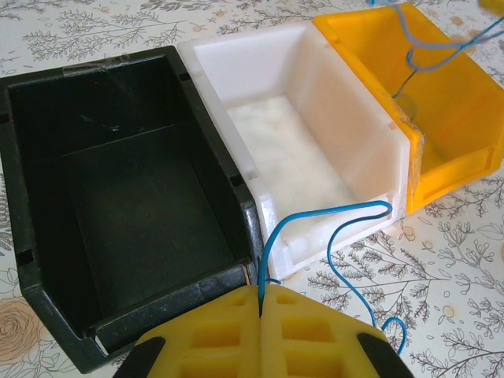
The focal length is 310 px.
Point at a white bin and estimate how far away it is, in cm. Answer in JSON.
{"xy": [268, 134], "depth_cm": 29.6}
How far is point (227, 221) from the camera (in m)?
0.215
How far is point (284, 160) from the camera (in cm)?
28.4
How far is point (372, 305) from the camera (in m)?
0.236
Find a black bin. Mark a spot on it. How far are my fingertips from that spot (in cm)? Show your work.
Where the fingertips would meet: at (260, 301), depth ~ 9.4 cm
Black bin: at (118, 197), depth ~ 24.6 cm
Forward = object depth - fingertip depth = 24.6 - 9.4 = 15.2 cm
Right of the fingertips ~ -11.1 cm
Down from the fingertips ~ -2.8 cm
Total distance = sqrt(forward**2 + right**2 + down**2) = sqrt(15.2**2 + (-11.1)**2 + (-2.8)**2) = 19.0 cm
